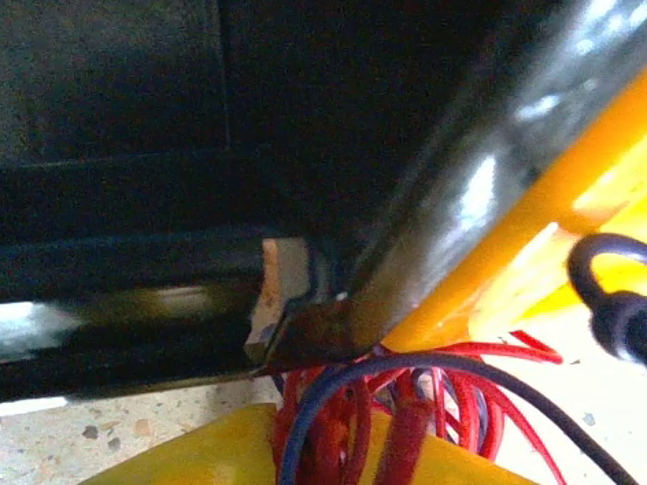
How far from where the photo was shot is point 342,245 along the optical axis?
0.046m

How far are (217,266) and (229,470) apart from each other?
3.5 cm

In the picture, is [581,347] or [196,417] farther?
[581,347]

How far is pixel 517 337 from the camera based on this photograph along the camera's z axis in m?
0.114

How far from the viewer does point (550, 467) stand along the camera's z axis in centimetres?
11.6

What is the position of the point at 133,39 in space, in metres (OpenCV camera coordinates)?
(-0.028, -0.030, 0.078)

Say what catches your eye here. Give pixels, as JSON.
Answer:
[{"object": "dark knotted cable", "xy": [633, 324]}, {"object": "blue cable", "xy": [288, 477]}]

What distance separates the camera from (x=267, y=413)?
0.086 m

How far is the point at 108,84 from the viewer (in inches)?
3.09

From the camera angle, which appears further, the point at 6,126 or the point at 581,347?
the point at 581,347

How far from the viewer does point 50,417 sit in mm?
87

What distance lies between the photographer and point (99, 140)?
7.9 cm

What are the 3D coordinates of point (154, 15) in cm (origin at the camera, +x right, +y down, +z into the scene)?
(-2.5, -3.4, 7.8)

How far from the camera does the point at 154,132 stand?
82 mm

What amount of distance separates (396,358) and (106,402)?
2.06 inches

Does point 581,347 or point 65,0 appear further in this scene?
point 581,347
